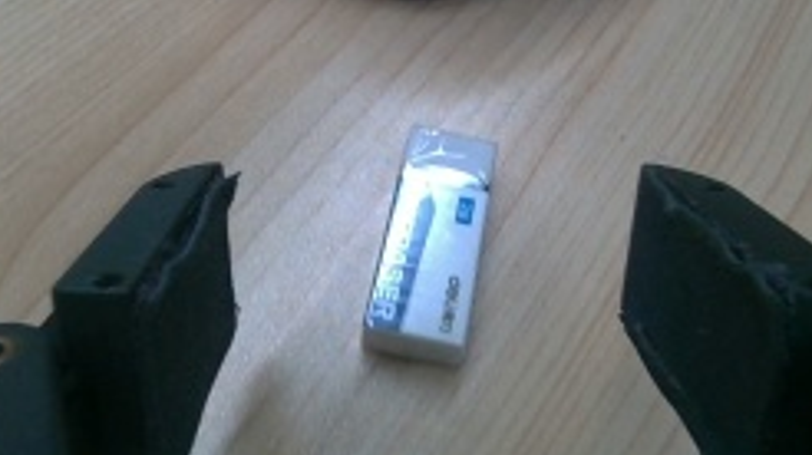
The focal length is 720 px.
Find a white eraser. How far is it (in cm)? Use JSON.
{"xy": [427, 265], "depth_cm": 12.5}
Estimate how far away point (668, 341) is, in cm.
9.3
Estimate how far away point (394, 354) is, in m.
0.13
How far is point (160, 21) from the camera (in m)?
0.17
